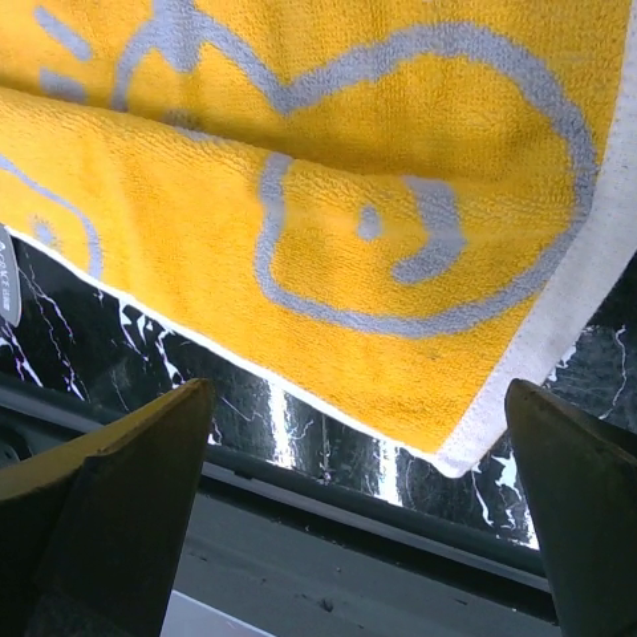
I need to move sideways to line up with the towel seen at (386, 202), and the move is 0.3 inches to the right.
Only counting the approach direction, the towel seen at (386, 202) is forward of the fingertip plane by 1.3 inches.
